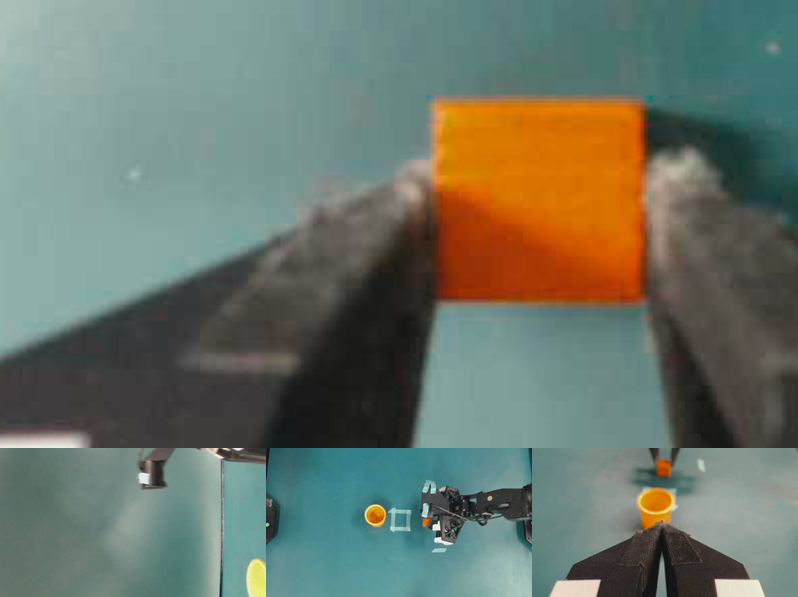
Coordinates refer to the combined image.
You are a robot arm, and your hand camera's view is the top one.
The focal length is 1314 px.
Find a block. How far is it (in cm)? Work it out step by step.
Location: (538, 198)
Edge pixels: (538, 101), (538, 303)
Apparent size = 303 - 101 = 202 px
Actual size ≈ 2.4 cm
Distance = focal length * actual size / apparent size = 1314 * 2.4 / 202 = 15.6 cm
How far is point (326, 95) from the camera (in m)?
0.179
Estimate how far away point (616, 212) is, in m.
0.152
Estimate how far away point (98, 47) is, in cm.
18.0
